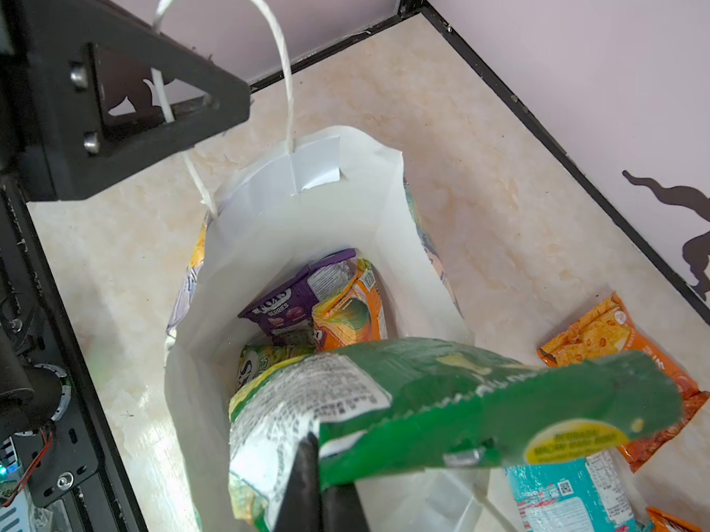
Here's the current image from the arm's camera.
1. Which has the larger depth value, pixel x=529, y=232 or pixel x=280, y=303?
Pixel x=529, y=232
2. How far is pixel x=607, y=330 from me, looking through this camera?
0.478 m
3. Let me know the depth of pixel x=25, y=101.
0.100 m
4. Farther one, pixel x=299, y=331 or pixel x=354, y=35?
Pixel x=354, y=35
